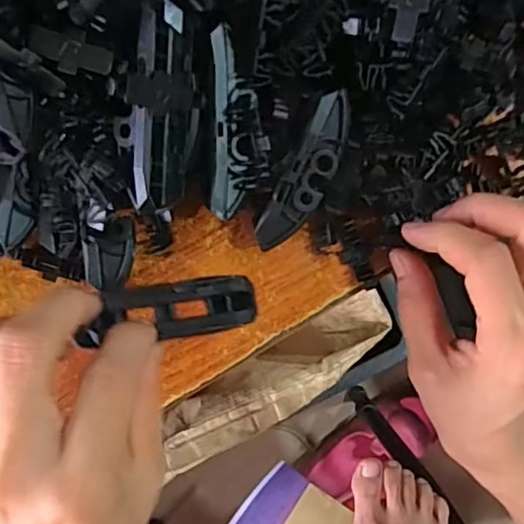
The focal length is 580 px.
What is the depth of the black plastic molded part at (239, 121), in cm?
22.3
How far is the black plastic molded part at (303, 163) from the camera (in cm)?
23.9
